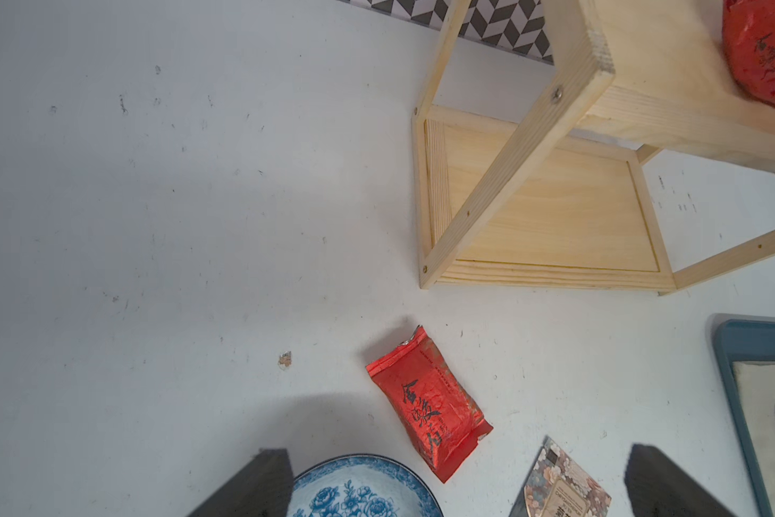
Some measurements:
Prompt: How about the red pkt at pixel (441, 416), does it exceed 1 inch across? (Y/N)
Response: Y

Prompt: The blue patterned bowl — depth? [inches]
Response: 9.7

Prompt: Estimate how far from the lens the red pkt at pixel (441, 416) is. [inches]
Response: 10.7

